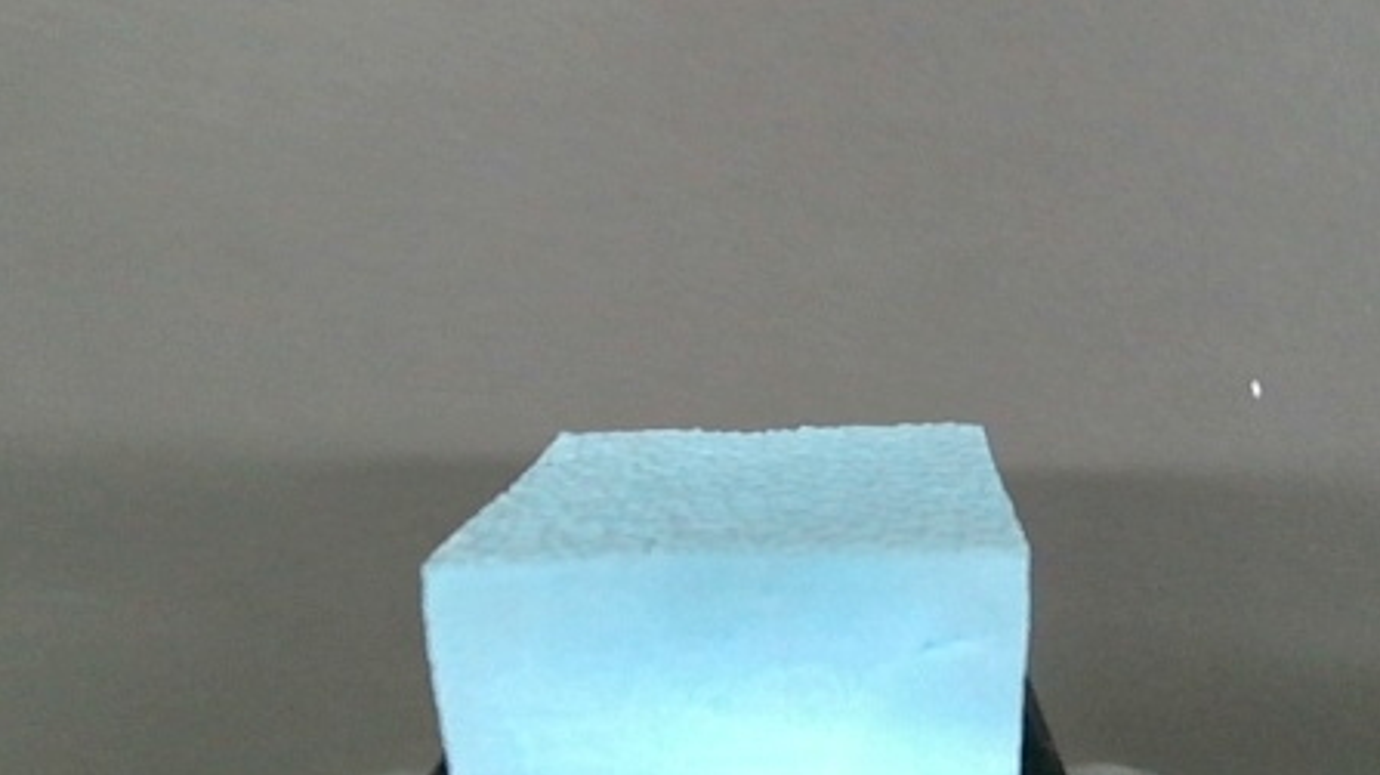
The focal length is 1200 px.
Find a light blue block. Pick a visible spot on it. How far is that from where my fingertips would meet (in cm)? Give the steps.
Where the fingertips would meet: pixel (771, 759), depth ≈ 16.4 cm
Light blue block: pixel (730, 656), depth ≈ 11.6 cm
Forward = object depth - fingertip depth = 11.6 - 16.4 = -4.8 cm
Right of the fingertips ≈ -0.1 cm
Down from the fingertips ≈ -2.8 cm
Distance = √(forward² + right² + down²) = √((-4.8)² + (-0.1)² + (-2.8)²) = 5.6 cm
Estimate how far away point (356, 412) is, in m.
0.270
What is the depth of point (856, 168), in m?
0.263
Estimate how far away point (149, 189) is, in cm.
26.6
